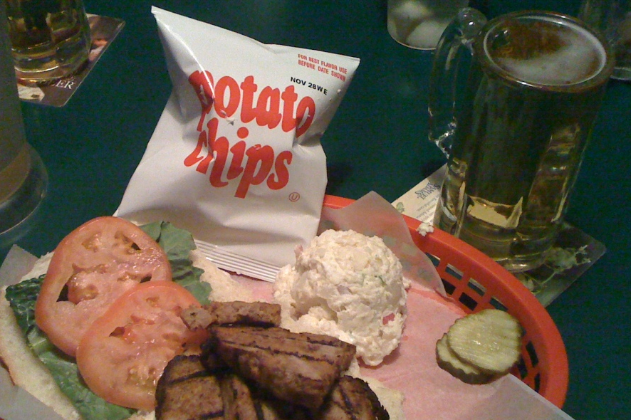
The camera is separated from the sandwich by 17.0 inches.
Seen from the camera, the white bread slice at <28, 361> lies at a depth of 18.2 inches.
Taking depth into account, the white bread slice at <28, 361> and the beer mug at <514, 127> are 10.7 inches apart.
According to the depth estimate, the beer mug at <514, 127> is 18.0 inches from the camera.
